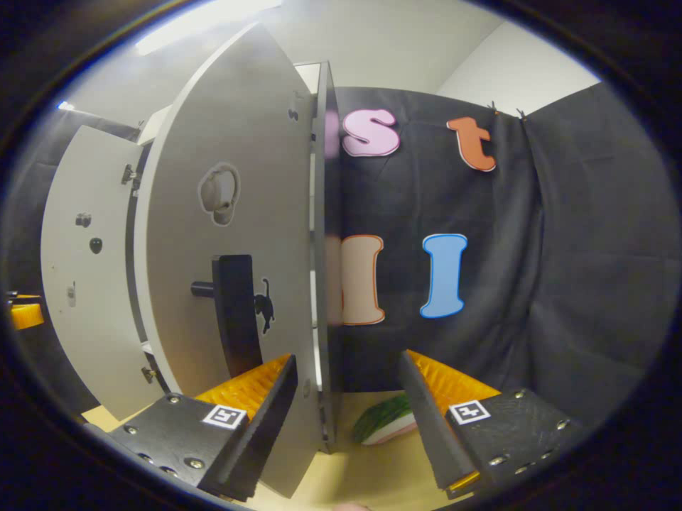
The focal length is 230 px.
For this image, determine the depth of the watermelon slice at <386, 428>. Report lengths in cm. Answer in a sentence.
That's 48.3 centimetres.
distance from the spot at <266, 246> to the watermelon slice at <386, 428>? Report lengths in cm. Tell me briefly.
About 68.6 centimetres, straight-line.
In terms of distance to the camera, which is greater: the spot at <451, 269> or the spot at <317, 318>? Tell me briefly.
Looks like the spot at <451, 269>.
How far does the spot at <366, 121> lie from the point of view of this shot? Report lengths in cm. Tell me briefly.
66.4 centimetres, roughly.
Tell me by how much the spot at <504, 260> is farther from the camera than the spot at <266, 246>. Report lengths in cm. Tell me briefly.
About 45.7 centimetres.
Find the real distance, not the image one, between the spot at <497, 213> and the spot at <318, 316>. Report lengths in cm. Answer in a sentence.
The distance is about 72.9 centimetres.
Find the distance between the spot at <317, 318> and the spot at <451, 269>. Report lengths in cm. Tell me briefly.
~53.5 centimetres
Give me the direct distance from the spot at <366, 121> to the spot at <504, 260>. Report lengths in cm. Tell me briefly.
roughly 74.0 centimetres
